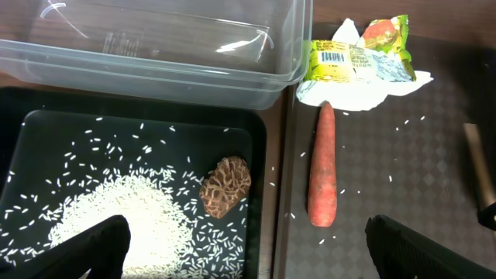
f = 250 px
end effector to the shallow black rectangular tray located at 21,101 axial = 0.173 m
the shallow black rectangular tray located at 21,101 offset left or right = Left: 0.232 m
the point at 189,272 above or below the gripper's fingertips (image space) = Below
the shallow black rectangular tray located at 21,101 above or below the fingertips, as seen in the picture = Above
